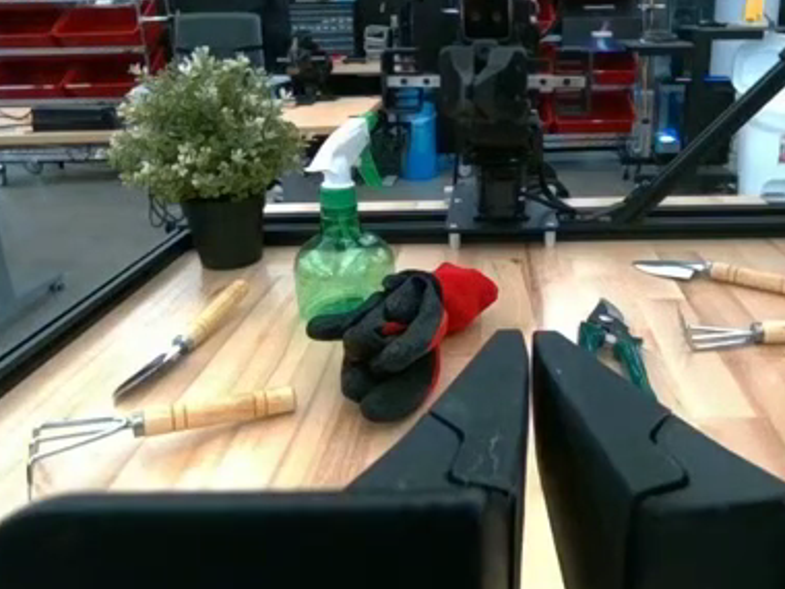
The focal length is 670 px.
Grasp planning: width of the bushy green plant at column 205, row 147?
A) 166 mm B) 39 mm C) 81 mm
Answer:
A)
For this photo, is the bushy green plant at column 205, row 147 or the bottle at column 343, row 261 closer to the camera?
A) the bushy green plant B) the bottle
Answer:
B)
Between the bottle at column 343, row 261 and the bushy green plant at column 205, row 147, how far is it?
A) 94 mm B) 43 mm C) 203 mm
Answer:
C)
